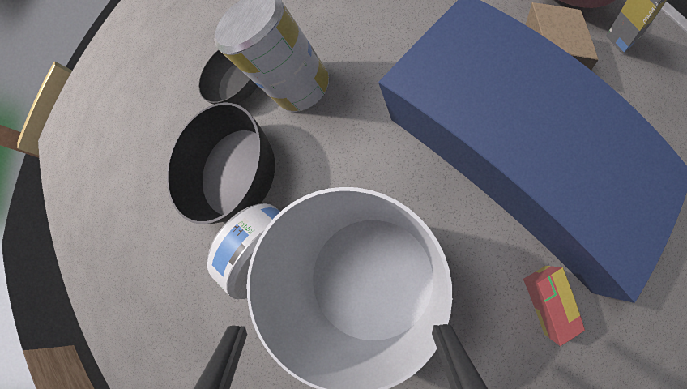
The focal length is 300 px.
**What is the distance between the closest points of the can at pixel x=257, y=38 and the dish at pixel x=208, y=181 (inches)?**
1

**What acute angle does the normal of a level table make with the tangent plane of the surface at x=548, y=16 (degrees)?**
90

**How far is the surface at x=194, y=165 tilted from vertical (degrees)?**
16

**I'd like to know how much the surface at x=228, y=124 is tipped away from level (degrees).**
74

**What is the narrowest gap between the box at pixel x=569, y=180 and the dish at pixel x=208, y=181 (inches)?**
5

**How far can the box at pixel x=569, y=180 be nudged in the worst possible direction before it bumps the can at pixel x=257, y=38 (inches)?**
3

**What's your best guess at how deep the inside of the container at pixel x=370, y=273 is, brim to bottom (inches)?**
4

